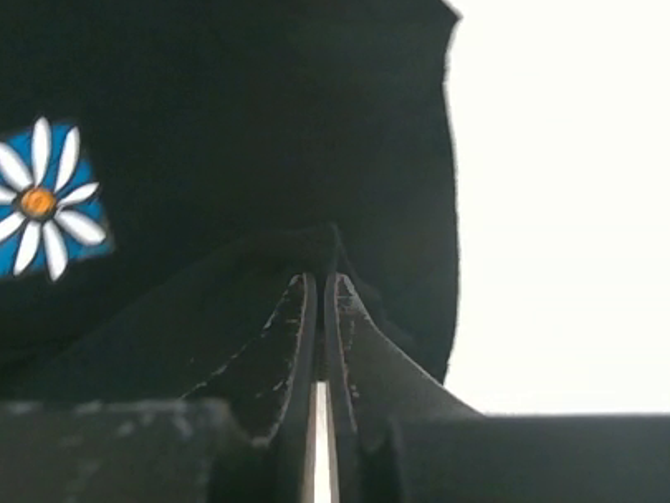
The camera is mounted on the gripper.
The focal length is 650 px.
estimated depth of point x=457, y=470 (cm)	3.3
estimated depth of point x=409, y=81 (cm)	32.0
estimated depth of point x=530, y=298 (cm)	32.8
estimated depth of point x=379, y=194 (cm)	32.3
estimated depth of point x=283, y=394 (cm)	8.2
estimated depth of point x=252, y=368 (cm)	9.2
